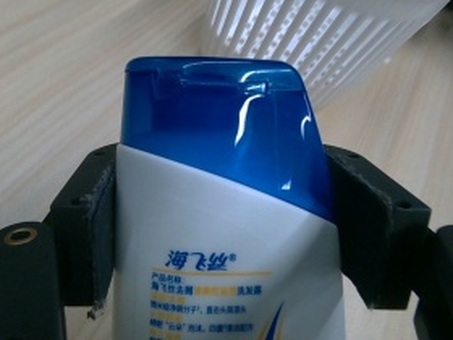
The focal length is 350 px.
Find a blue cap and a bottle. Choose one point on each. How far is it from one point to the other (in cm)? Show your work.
Blue cap: pixel (217, 115), depth ~ 7.6 cm
Bottle: pixel (227, 271), depth ~ 7.3 cm
Difference in the image plane ~ 3.3 cm
Depth difference = 7.6 - 7.3 = 0.3 cm
Total distance = sqrt(difference in the image plane**2 + depth difference**2) = sqrt(3.3**2 + 0.3**2) = 3.3 cm
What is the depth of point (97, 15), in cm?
23.2
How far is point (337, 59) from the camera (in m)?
0.183
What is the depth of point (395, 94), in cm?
26.5
